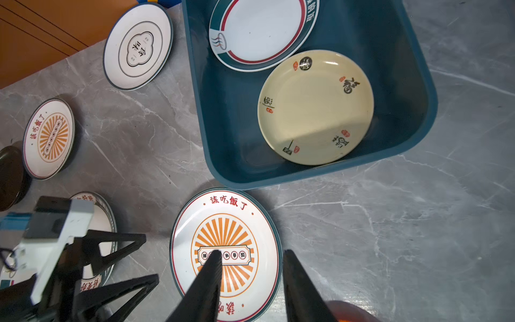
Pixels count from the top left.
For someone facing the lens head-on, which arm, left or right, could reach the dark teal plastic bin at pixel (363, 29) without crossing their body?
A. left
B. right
A.

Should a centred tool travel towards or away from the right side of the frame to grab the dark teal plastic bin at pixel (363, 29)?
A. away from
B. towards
B.

